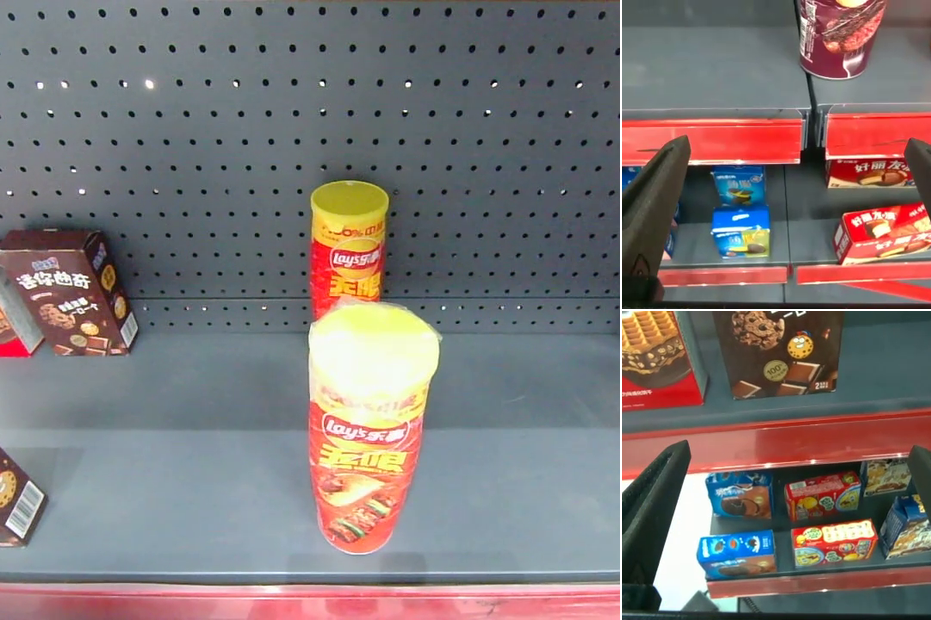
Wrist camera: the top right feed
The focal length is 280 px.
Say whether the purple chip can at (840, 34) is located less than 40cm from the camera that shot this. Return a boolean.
True

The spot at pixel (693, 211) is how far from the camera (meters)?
0.625m.

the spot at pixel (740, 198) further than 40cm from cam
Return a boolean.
True

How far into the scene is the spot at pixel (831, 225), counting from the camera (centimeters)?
60.7cm.

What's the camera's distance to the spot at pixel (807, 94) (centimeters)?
24.7cm.

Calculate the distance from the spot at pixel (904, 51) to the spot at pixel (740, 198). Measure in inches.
16.7in.

